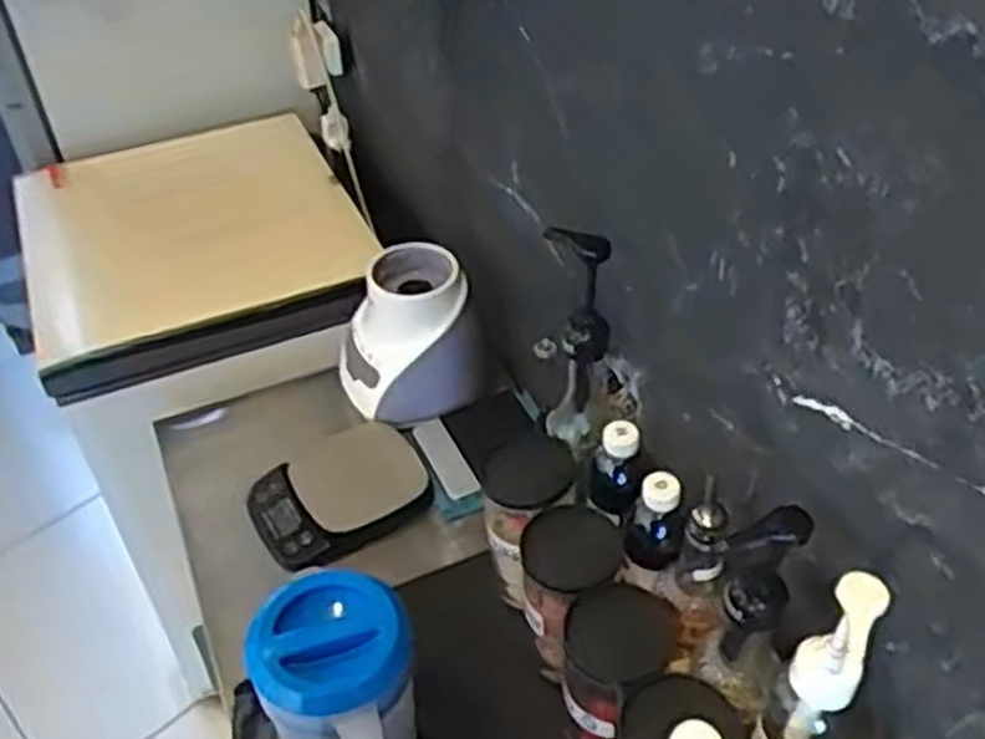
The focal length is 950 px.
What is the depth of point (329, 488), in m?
1.09
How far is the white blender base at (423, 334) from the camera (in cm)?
117.7
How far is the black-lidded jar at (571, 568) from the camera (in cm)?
89.4
